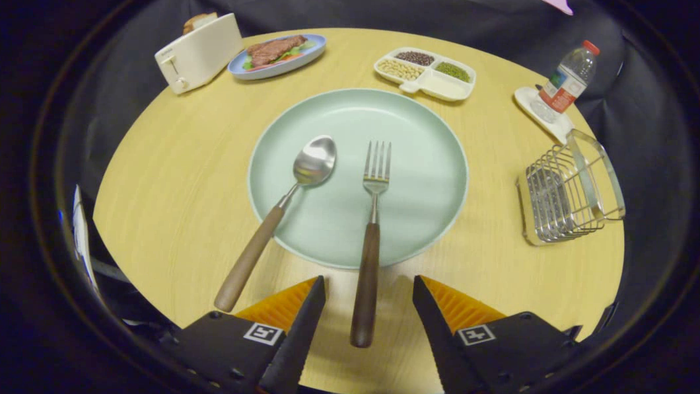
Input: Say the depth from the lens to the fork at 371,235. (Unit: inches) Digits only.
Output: 6.2
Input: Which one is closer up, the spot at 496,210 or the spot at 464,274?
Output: spot at 464,274
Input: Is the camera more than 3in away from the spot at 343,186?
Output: Yes
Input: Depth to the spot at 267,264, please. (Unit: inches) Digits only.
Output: 6.6
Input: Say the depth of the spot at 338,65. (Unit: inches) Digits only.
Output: 11.8
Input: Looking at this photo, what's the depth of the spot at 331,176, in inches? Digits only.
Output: 7.9
